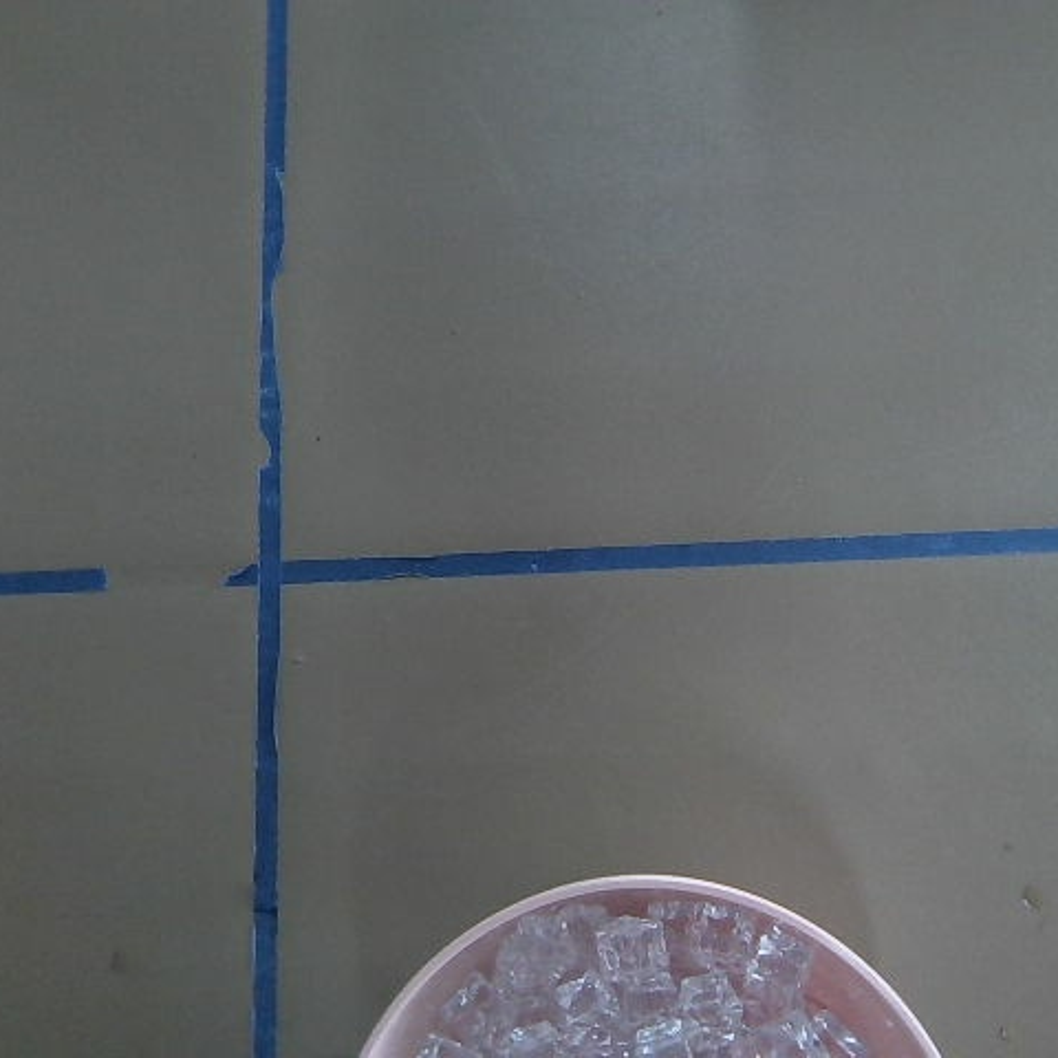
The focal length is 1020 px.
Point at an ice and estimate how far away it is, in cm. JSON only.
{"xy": [708, 1001], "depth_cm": 36.3}
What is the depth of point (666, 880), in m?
0.320
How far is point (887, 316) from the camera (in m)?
0.435
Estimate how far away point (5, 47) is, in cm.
47.4
